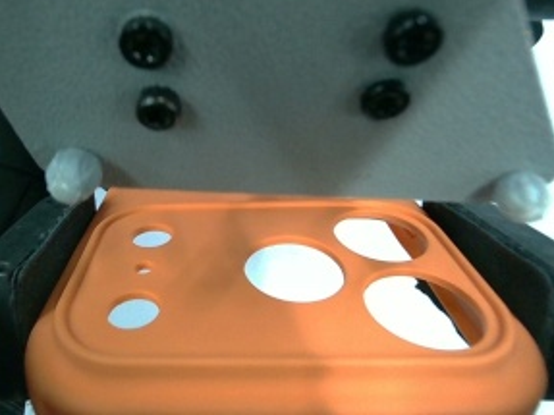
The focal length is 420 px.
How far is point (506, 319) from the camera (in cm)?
6.3
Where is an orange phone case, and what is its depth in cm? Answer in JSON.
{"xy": [238, 352], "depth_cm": 5.8}
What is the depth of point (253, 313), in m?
0.07
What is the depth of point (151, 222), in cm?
8.5
